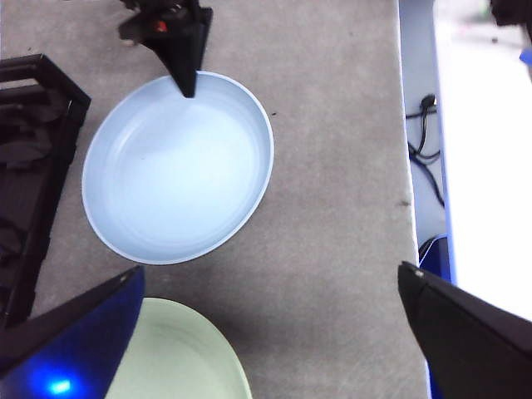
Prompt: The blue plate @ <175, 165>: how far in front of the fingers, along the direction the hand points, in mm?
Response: 267 millimetres

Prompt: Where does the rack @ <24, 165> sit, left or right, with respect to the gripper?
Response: Left

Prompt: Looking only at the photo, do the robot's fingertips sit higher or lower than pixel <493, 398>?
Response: Higher

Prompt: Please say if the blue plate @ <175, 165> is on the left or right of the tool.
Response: Left

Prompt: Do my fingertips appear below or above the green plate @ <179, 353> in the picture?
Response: Above

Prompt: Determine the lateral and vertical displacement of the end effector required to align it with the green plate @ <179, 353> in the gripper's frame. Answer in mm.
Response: 78 millimetres left, 161 millimetres down

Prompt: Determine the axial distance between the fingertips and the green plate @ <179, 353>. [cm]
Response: 14 centimetres

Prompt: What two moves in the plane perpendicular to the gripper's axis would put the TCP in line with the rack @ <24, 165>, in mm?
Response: 282 millimetres left, 43 millimetres down

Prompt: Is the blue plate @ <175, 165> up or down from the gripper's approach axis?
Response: Down

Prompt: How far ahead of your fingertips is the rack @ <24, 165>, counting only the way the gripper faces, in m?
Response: 0.30 metres

